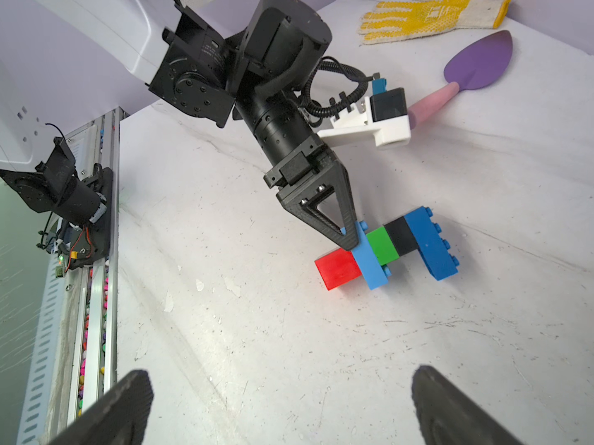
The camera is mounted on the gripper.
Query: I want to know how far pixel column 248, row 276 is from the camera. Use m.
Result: 0.350m
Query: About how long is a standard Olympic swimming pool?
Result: 50 metres
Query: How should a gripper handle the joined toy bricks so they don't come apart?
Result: Grip them gently but firmly and lift slowly without twisting.
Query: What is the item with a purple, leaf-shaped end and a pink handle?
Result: It looks like a small toy shovel or trowel.
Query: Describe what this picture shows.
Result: A black robot gripper reaches toward colourful toy bricks on a pale, worn surface, with a yellow and white item and a purple-ended tool behind.
